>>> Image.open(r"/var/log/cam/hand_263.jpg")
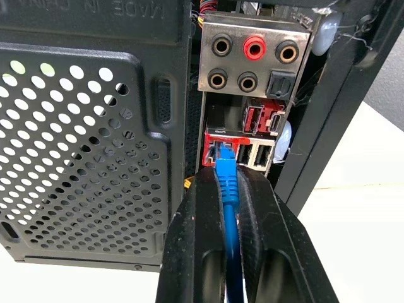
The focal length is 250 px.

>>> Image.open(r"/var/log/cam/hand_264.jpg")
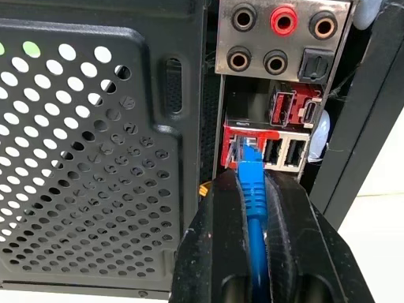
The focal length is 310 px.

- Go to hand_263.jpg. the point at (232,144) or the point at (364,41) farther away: the point at (232,144)
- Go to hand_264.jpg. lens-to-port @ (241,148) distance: 11.0 cm
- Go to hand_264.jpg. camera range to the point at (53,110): 10.7 cm
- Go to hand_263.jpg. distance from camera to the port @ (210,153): 11.7 cm
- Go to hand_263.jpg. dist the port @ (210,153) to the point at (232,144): 1.1 cm
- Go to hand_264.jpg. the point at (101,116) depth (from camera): 10.7 cm
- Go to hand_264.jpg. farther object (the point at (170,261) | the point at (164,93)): the point at (170,261)
